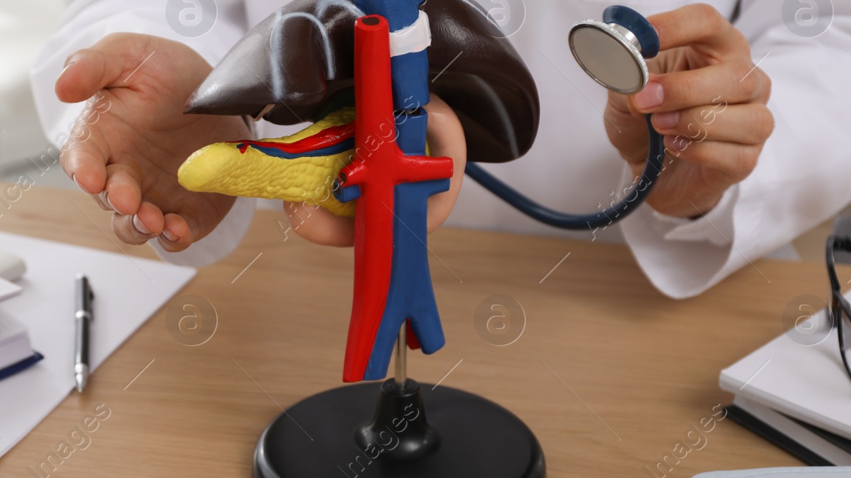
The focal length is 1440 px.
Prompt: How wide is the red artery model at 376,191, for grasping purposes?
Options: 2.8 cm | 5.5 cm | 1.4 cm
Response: 5.5 cm

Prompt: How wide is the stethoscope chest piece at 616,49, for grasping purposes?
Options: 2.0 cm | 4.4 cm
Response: 4.4 cm

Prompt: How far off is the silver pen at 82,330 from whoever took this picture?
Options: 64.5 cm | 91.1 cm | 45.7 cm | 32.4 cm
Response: 91.1 cm

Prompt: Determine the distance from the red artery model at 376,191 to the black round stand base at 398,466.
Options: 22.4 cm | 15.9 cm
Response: 15.9 cm

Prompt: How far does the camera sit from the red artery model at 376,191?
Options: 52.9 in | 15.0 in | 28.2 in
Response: 28.2 in

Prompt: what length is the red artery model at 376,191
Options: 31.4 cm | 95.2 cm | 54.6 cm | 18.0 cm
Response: 18.0 cm

